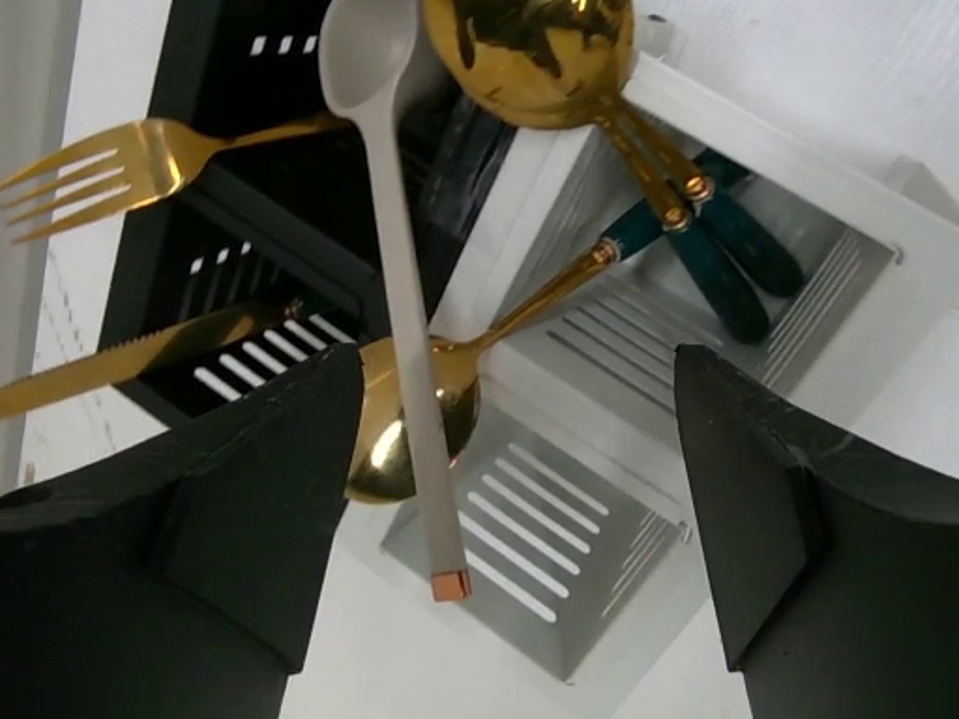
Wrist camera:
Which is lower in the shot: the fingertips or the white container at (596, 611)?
The white container at (596, 611).
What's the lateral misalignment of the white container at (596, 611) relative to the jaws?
Right: 2.3 cm.
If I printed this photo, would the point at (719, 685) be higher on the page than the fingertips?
No.
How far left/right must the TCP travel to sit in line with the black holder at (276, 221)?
Left: 7.0 cm.
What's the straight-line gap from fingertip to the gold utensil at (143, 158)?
12.9 cm.
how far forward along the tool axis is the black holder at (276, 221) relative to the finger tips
6.5 cm.
